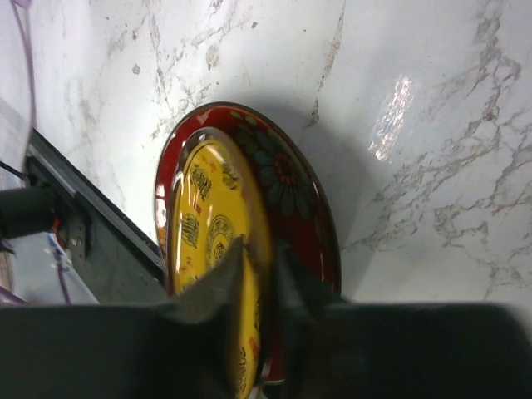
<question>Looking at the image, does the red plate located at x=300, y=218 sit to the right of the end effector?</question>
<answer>yes</answer>
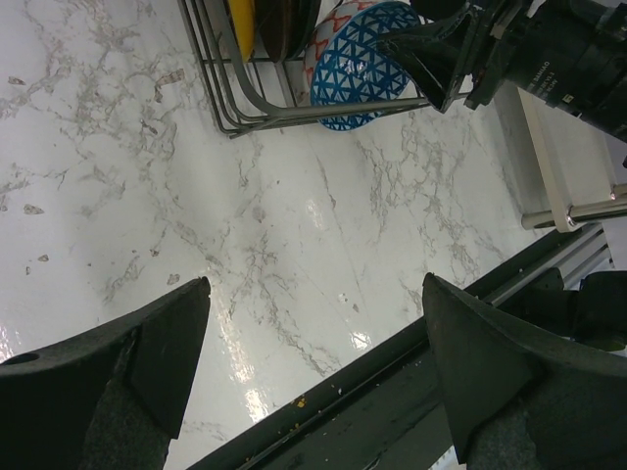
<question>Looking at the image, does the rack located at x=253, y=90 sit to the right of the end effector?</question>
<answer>no</answer>
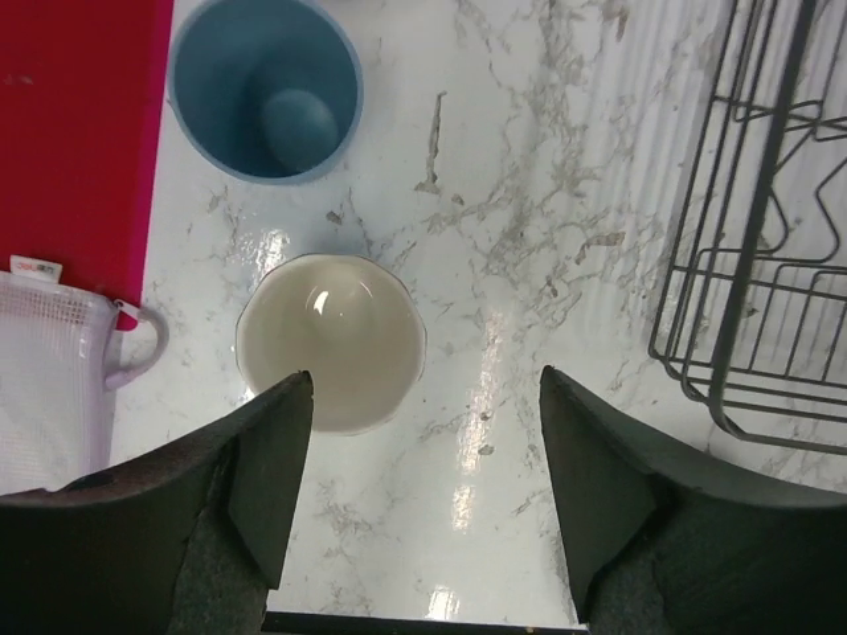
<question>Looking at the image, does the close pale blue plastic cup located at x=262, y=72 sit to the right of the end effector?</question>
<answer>no</answer>
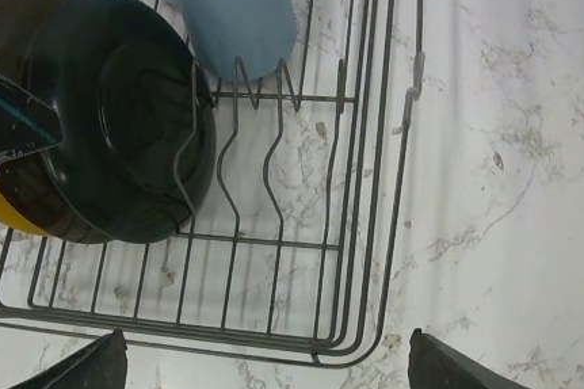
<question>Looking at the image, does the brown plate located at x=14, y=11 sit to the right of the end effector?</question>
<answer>no</answer>
